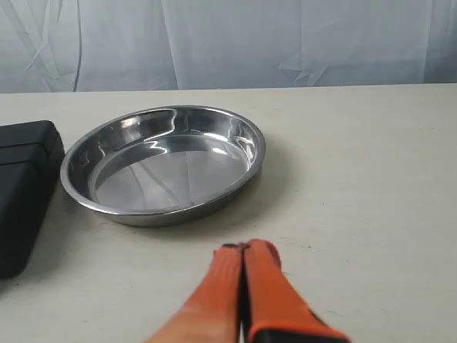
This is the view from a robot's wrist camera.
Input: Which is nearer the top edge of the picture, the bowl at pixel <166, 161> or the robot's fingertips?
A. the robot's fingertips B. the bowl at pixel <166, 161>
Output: B. the bowl at pixel <166, 161>
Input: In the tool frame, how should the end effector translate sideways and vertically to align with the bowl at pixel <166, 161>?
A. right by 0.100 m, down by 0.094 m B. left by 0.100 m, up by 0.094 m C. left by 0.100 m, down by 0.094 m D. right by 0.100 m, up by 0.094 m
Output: C. left by 0.100 m, down by 0.094 m
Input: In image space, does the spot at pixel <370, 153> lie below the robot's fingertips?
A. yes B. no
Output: B. no
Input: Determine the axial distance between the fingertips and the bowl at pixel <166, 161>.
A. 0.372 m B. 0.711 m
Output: A. 0.372 m
